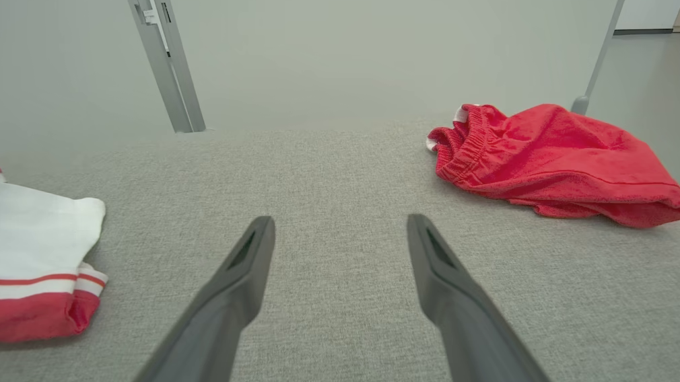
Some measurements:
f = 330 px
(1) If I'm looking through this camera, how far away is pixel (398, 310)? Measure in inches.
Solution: Around 8.0 inches.
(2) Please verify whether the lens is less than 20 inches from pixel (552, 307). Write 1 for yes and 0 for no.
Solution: 1
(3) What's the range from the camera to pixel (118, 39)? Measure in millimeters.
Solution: It's 648 millimeters away.
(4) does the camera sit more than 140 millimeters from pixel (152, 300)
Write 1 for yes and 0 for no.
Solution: 1
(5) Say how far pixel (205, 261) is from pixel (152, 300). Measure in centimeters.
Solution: Somewhere around 4.0 centimeters.
